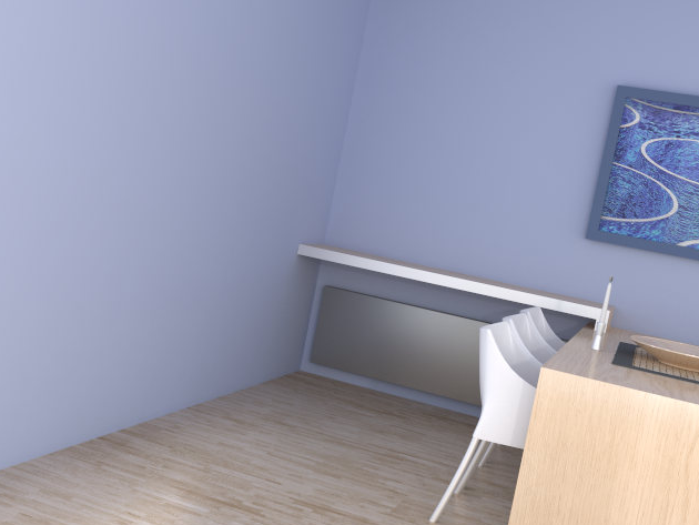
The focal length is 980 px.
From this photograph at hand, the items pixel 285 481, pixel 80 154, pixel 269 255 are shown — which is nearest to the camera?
pixel 80 154

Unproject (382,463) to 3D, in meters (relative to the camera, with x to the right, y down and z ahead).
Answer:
(0.15, 0.94, 4.61)

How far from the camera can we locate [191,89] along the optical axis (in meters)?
4.26

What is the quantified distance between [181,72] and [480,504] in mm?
2252

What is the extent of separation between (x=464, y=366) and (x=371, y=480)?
185cm

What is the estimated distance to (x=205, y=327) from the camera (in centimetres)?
491

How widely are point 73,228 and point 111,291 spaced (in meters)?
0.44

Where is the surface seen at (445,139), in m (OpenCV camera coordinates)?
(0.59, -0.76, 6.13)

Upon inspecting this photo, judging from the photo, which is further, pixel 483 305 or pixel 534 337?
pixel 483 305

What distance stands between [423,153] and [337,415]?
1.79 meters

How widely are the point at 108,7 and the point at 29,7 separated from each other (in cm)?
46

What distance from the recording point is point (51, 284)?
3.56 metres

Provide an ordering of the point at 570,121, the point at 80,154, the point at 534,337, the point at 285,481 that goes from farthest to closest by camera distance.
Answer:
the point at 570,121
the point at 534,337
the point at 285,481
the point at 80,154

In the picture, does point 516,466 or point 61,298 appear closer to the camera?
point 61,298

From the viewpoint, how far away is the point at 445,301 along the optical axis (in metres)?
6.14

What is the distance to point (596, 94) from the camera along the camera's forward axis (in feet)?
19.2

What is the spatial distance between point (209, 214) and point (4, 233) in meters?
1.53

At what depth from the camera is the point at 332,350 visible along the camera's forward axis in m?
6.29

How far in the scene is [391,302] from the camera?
6166 mm

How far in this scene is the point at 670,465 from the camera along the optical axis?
11.6ft

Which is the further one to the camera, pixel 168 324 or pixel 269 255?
pixel 269 255

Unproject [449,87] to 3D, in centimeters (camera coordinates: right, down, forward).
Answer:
(62, -108, 612)

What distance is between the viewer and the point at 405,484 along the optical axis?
435cm
